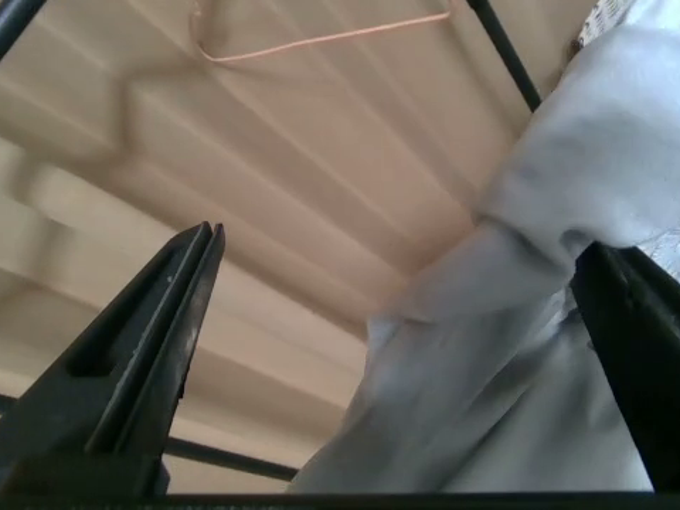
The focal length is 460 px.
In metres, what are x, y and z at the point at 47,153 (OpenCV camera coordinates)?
(-0.341, -0.119, 0.545)

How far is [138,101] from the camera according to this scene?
56.3cm

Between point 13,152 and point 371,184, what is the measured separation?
53.7cm

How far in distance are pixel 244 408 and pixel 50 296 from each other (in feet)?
1.28

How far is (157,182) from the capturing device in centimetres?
65.1

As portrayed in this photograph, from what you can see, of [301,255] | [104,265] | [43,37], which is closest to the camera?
[43,37]

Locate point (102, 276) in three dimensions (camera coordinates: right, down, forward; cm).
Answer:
(-33.3, 3.0, 65.6)

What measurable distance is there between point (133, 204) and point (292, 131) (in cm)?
26.5

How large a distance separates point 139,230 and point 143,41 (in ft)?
0.77

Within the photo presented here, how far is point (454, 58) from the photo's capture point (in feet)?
2.72

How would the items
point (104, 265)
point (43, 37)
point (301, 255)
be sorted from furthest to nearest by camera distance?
1. point (301, 255)
2. point (104, 265)
3. point (43, 37)

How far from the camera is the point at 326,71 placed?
0.70 metres

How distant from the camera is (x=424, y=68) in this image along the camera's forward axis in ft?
2.66

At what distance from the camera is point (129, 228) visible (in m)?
0.57

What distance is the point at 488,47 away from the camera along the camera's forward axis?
85.4 cm

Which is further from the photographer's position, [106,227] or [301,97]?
[301,97]

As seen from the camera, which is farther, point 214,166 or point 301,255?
point 301,255

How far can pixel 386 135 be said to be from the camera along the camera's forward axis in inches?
31.94

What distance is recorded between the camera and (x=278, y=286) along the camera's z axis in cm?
77.6

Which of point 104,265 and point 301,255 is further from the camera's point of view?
point 301,255

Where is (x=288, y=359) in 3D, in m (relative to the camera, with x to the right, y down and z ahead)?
(-0.101, 0.202, 0.908)

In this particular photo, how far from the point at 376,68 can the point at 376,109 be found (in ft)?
0.22

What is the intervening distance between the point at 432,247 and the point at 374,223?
18.6 centimetres
